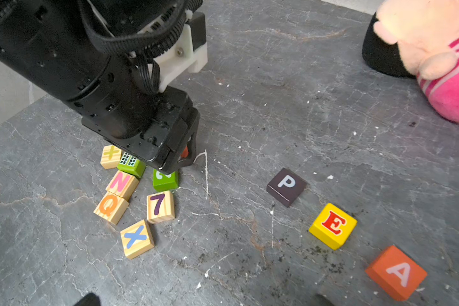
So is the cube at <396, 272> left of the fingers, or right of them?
right
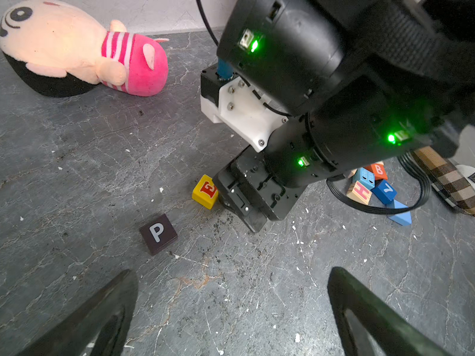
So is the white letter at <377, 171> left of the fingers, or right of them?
right
